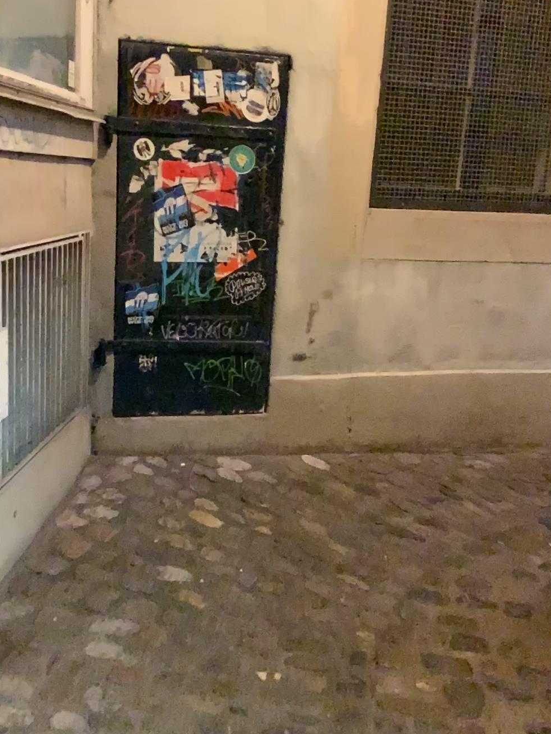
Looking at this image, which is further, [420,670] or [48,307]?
[48,307]

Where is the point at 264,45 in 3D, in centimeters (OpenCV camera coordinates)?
(-4, -109, 302)

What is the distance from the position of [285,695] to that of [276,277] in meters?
1.63

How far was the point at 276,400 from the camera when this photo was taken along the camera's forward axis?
131 inches

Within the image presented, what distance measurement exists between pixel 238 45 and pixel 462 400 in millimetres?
1604

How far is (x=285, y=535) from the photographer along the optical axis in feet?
8.95

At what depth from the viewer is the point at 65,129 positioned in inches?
101

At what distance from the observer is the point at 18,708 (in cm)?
183

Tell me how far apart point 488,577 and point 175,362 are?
129cm

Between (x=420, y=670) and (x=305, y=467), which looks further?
(x=305, y=467)

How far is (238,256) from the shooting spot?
3148mm

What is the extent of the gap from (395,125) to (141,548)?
1808 millimetres

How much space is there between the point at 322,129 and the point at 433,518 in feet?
4.56

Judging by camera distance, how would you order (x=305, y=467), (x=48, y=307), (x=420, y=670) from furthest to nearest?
1. (x=305, y=467)
2. (x=48, y=307)
3. (x=420, y=670)

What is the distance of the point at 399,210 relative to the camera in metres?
3.38

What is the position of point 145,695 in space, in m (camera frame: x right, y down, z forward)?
(-0.28, 0.71, 1.92)

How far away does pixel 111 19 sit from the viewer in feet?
9.30

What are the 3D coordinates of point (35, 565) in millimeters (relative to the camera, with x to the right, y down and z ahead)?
(-640, 529, 2367)

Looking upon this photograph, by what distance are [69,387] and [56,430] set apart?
0.56 feet

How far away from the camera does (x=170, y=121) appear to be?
2971 mm

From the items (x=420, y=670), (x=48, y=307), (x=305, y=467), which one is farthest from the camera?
(x=305, y=467)

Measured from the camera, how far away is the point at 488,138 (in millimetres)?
3483
